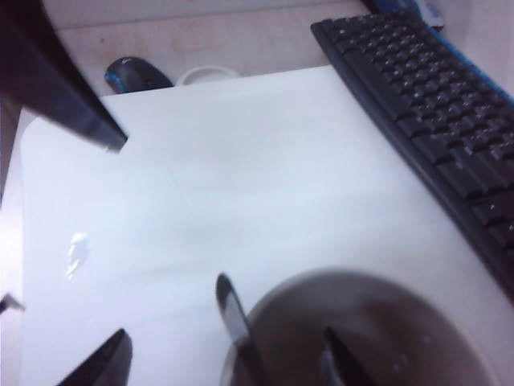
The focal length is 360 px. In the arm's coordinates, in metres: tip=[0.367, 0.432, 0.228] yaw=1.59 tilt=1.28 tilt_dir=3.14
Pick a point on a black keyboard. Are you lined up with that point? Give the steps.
Black keyboard: pixel (443, 114)
Going straight down, the gripper lands at: (227, 361)
Error right in the picture ≈ 0.179 m
Error up in the picture ≈ 0.246 m
Picture right, in the arm's axes = (cos(yaw), sin(yaw)) = (cos(1.59), sin(1.59)) = (-0.019, 1.000)
Picture up, in the arm's axes = (-sin(yaw), cos(yaw)) = (-1.000, -0.019)
Move = error right * picture right + error up * picture up = 0.179 * (-0.019, 1.000) + 0.246 * (-1.000, -0.019) = (-0.249, 0.174) m
Target = tip + move = (0.367, 0.432) + (-0.249, 0.174) = (0.118, 0.606) m
Distance to move = sqrt((-0.249)^2 + 0.174^2) = 0.304 m
Lined up (within 0.02 m)? 0.304 >= 0.02, so no
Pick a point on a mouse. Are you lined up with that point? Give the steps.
Mouse: pixel (129, 74)
Going straight down, the gripper lands at: (227, 361)
Error right in the picture ≈ -0.150 m
Error up in the picture ≈ 0.365 m
Picture right, in the arm's axes = (cos(yaw), sin(yaw)) = (cos(1.59), sin(1.59)) = (-0.019, 1.000)
Picture up, in the arm's axes = (-sin(yaw), cos(yaw)) = (-1.000, -0.019)
Move = error right * picture right + error up * picture up = -0.150 * (-0.019, 1.000) + 0.365 * (-1.000, -0.019) = (-0.362, -0.157) m
Target = tip + move = (0.367, 0.432) + (-0.362, -0.157) = (0.005, 0.275) m
Distance to move = sqrt((-0.362)^2 + (-0.157)^2) = 0.395 m
Lined up (within 0.02 m)? 0.395 >= 0.02, so no
